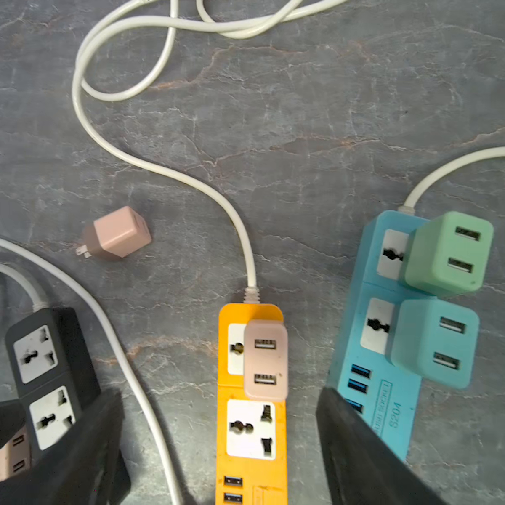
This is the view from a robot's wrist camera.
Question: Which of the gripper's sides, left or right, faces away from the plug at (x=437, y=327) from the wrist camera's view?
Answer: left

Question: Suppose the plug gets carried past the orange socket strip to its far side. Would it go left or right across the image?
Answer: left

